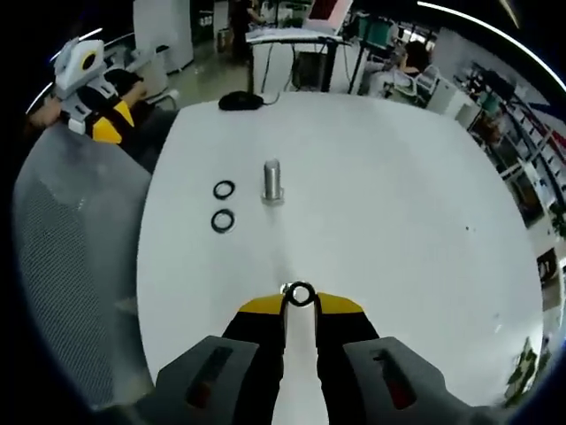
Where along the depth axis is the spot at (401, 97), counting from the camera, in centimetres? 231.0 cm.
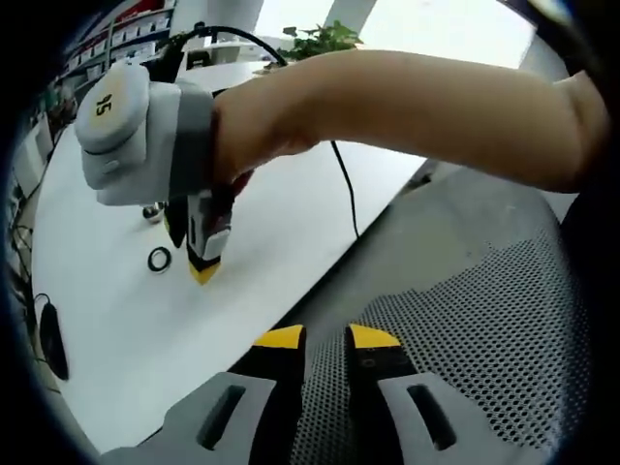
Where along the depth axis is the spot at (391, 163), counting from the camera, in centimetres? 49.3 cm.
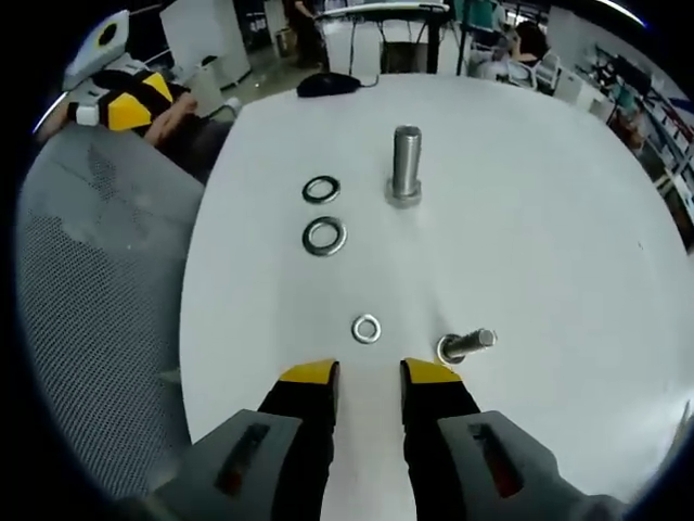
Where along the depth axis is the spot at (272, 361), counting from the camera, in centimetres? 13.8 cm.
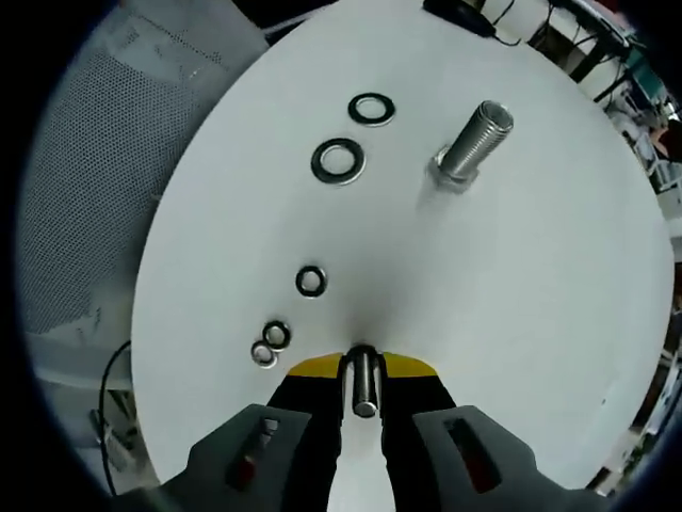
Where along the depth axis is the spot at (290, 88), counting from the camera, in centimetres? 14.9 cm.
